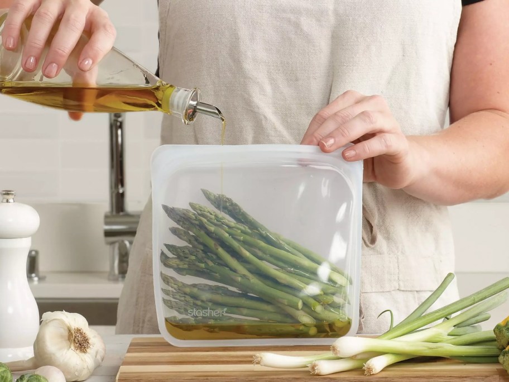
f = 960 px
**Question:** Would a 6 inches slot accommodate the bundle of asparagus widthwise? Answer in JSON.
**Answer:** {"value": true}

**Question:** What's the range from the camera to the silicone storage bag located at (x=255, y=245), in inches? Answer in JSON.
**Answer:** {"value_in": 34.3}

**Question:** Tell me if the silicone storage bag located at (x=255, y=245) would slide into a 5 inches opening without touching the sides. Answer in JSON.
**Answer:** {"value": false}

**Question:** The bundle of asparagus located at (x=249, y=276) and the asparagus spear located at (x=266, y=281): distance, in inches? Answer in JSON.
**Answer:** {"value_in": 0.6}

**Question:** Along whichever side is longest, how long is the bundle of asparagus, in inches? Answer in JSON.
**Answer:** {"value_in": 7.1}

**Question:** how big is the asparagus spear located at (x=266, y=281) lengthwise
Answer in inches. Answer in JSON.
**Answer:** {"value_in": 6.0}

